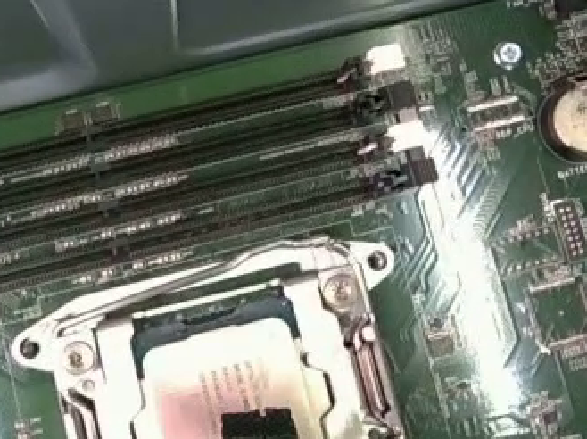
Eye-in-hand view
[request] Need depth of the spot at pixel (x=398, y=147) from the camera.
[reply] 18.1 cm.
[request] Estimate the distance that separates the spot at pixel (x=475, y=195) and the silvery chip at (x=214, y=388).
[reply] 8.7 cm.
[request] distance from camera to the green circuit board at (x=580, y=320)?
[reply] 20.2 cm.
